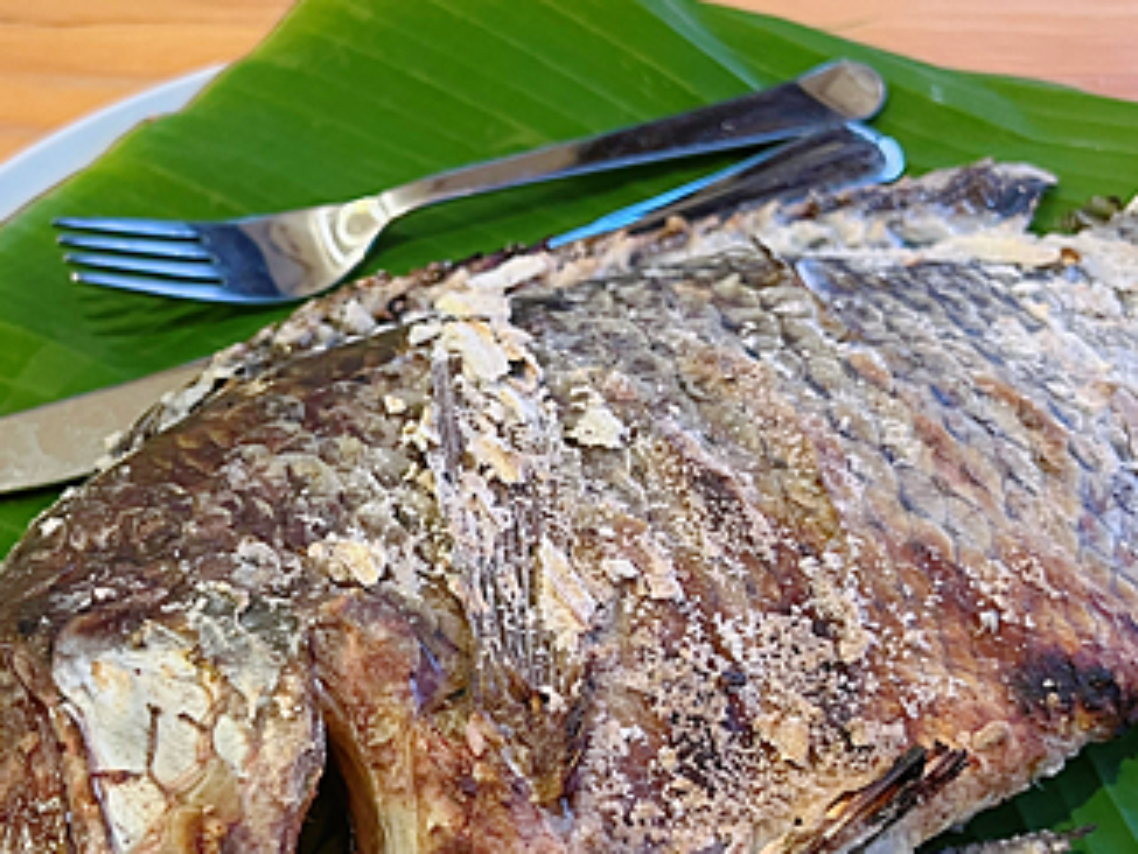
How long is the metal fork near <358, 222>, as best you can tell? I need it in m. 0.165 m or so.
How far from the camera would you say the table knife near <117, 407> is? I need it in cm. About 30.9 cm from the camera.
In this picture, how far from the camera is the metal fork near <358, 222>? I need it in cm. That's 34.4 cm.
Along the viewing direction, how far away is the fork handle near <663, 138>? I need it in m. Somewhere near 0.348 m.
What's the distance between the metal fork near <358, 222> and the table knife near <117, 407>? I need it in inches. That's roughly 2.7 in.
